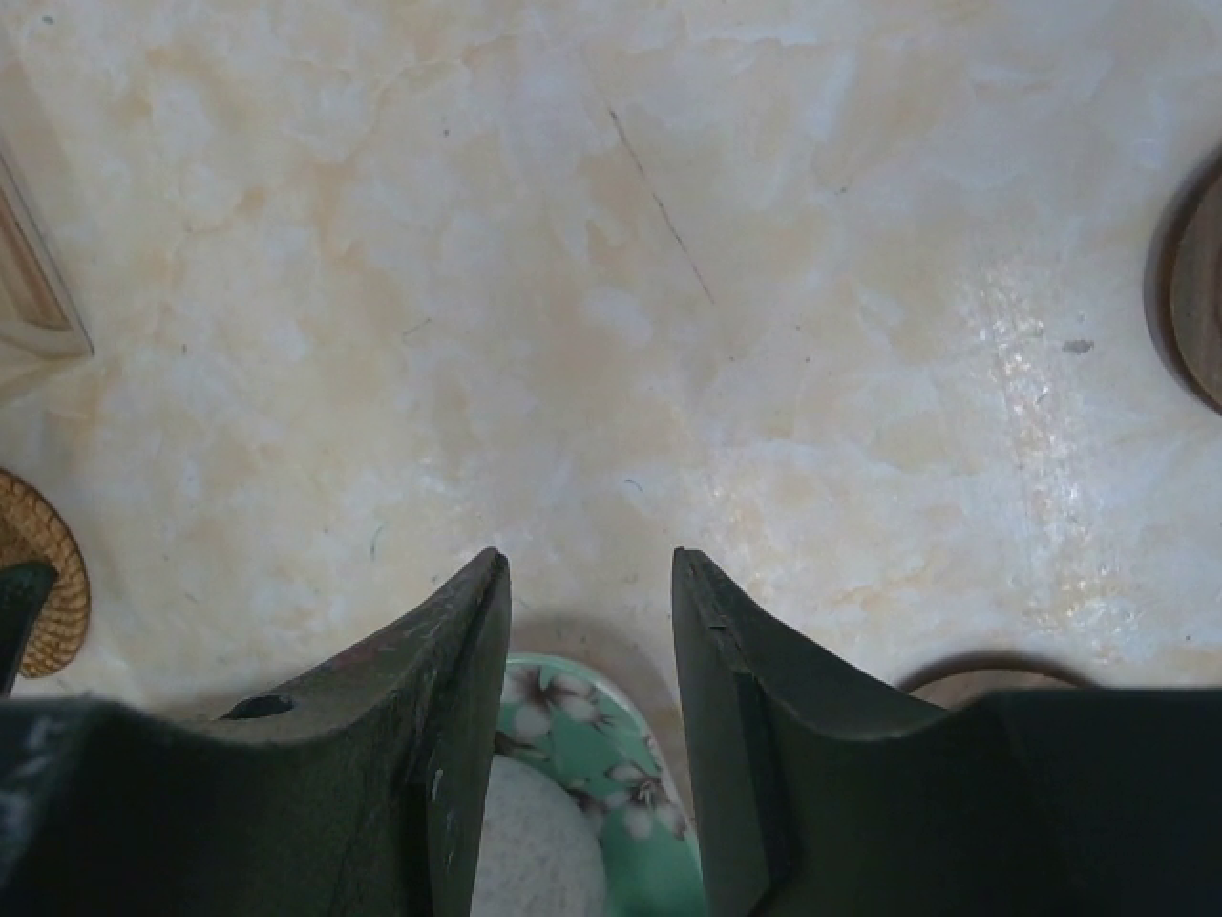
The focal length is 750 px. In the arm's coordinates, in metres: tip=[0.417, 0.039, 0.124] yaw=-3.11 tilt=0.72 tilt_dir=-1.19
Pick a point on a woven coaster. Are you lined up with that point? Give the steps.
Woven coaster: at (35, 533)
Going straight down, the gripper lands at: (690, 462)
Gap right in the picture ≈ -0.294 m
Gap up in the picture ≈ -0.050 m
Picture right, in the arm's axes = (cos(yaw), sin(yaw)) = (cos(-3.11), sin(-3.11)) = (-1.000, -0.032)
Picture up, in the arm's axes = (-sin(yaw), cos(yaw)) = (0.032, -1.000)
Move = gap right × picture right + gap up × picture up = -0.294 × (-1.000, -0.032) + (-0.050) × (0.032, -1.000) = (0.292, 0.059) m
New position = tip + move = (0.417, 0.039) + (0.292, 0.059) = (0.709, 0.098) m
Length of the move = √(0.292² + 0.059²) = 0.298 m
Lined up (within 0.02 m)? 0.298 ≥ 0.02, so no
